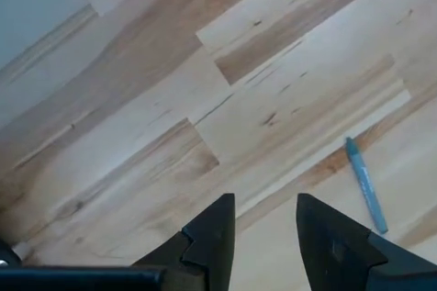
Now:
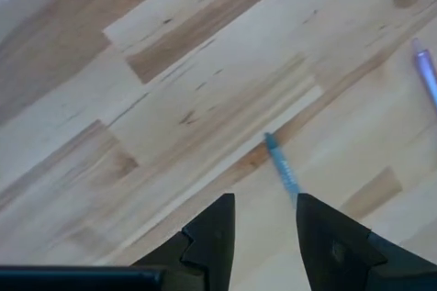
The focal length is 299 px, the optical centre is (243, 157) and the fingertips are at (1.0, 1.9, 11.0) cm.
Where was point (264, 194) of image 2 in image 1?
[340, 200]
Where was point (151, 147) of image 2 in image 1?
[232, 146]
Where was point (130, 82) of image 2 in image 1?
[218, 83]
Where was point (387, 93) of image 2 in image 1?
out of view
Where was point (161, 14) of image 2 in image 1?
[251, 16]
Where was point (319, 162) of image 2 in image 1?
[401, 170]
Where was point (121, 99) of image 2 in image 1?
[208, 99]
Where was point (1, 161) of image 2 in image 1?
[99, 153]
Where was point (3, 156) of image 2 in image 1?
[101, 149]
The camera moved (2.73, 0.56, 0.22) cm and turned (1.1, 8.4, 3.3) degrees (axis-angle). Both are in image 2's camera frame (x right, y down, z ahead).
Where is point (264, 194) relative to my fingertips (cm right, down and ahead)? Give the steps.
Same point in image 1: (340, 200)
Lens distortion: small
Without the rotation = (340, 200) rotated by (-1.1, -8.4, -3.3) degrees = (296, 200)
Shift in x = 296 - 264 = 32 px
Pixels from centre = 296 - 243 = 53 px
Depth = (focal length × move right - pixels from centre × move ahead) / shift = (299 × 2.73 - 53 × 0.22) / 32 = (816.27 - 11.66) / 32 = 804.61 / 32 = 25.1 cm
Right of the camera = (x - centre x) × depth / focal length = (264 - 243) × 25.1 / 299 = 1.8 cm
Down from the camera = (y - centre y) × depth / focal length = (194 - 157) × 25.1 / 299 = 3.1 cm
From the fingertips = (right, down, depth) - fingertips = (1.8, 3.1, 25.1) - (1.0, 1.9, 11.0) = (0.8, 1.2, 14.1) cm
If I closed now, would that point be between the fingertips? no
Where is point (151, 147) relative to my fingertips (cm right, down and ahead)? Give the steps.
Same point in image 1: (232, 146)
Lens distortion: small
Without the rotation = (232, 146) rotated by (-1.1, -8.4, -3.3) degrees = (187, 154)
Shift in x = 187 - 151 = 36 px
Pixels from centre = 187 - 243 = -56 px
Depth = (focal length × move right - pixels from centre × move ahead) / shift = (299 × 2.73 - (-56) × 0.22) / 36 = (816.27 - (-12.32)) / 36 = 828.59 / 36 = 23.0 cm
Right of the camera = (x - centre x) × depth / focal length = (151 - 243) × 23.0 / 299 = -7.1 cm
Down from the camera = (y - centre y) × depth / focal length = (147 - 157) × 23.0 / 299 = -0.8 cm
From the fingertips = (right, down, depth) - fingertips = (-7.1, -0.8, 23.0) - (1.0, 1.9, 11.0) = (-8.1, -2.7, 12.0) cm
If I closed now, would that point be between the fingertips? no
